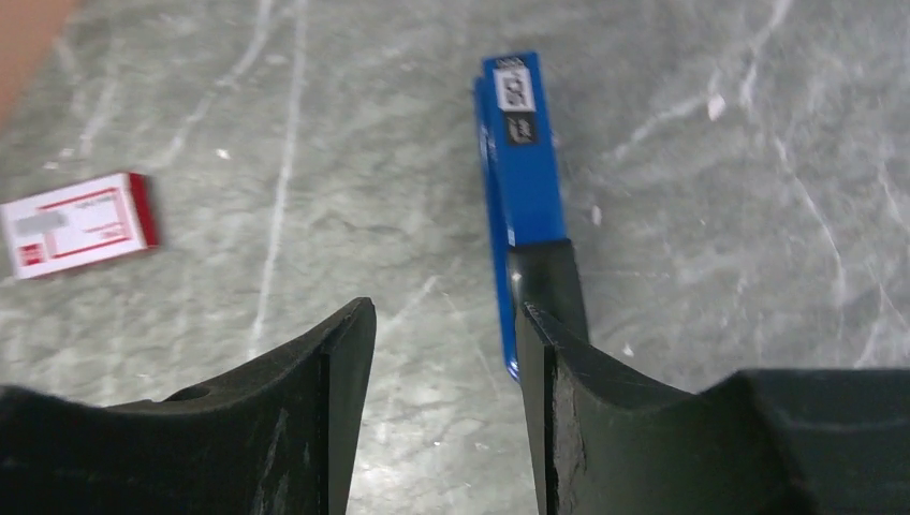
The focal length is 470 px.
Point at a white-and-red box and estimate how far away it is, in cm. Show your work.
Location: (84, 224)
Endpoints: (70, 186), (89, 263)
Span in pixels = sqrt((89 - 70)^2 + (263 - 186)^2) = 79 px
Physical span: about 3.9 cm
Distance = focal length * physical span / span in pixels = 470 * 3.9 / 79 = 23.2 cm
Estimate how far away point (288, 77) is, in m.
0.231
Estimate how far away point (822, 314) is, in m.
0.218
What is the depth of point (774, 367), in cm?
22.0
